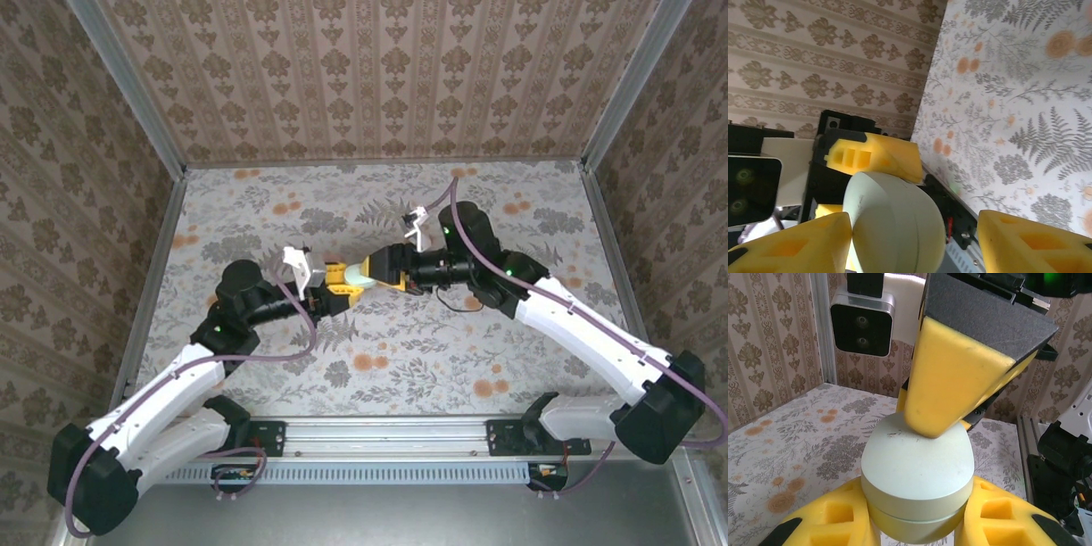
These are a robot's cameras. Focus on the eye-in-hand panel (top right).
How far must the fingertips go to be at the case @ (899,227)?
Answer:
0.8 in
